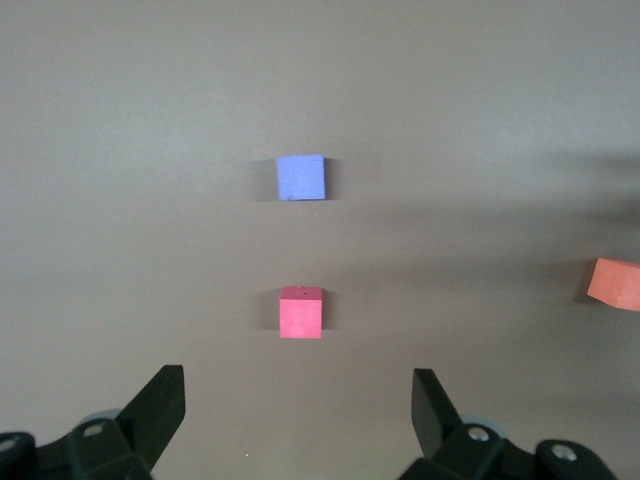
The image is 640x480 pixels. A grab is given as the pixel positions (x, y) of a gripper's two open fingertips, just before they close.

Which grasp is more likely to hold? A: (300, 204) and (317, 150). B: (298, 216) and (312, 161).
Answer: A

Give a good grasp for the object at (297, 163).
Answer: [[273, 178], [330, 177]]

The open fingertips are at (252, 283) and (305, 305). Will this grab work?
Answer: No

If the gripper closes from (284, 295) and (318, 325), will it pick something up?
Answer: No

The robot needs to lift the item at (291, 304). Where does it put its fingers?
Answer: [[276, 310], [327, 310]]

